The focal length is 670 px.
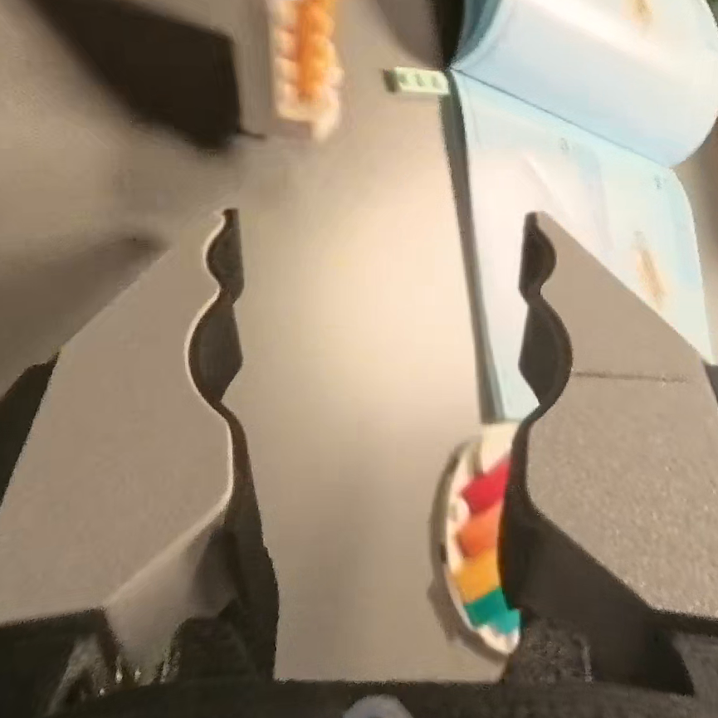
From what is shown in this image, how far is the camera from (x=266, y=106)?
0.575 ft

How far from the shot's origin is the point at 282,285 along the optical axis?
0.562 ft

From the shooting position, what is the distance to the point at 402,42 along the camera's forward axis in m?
0.217

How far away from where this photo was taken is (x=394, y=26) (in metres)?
0.216

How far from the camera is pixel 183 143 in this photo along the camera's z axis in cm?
15.9

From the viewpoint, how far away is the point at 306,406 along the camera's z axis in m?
0.171

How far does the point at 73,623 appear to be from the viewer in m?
0.067
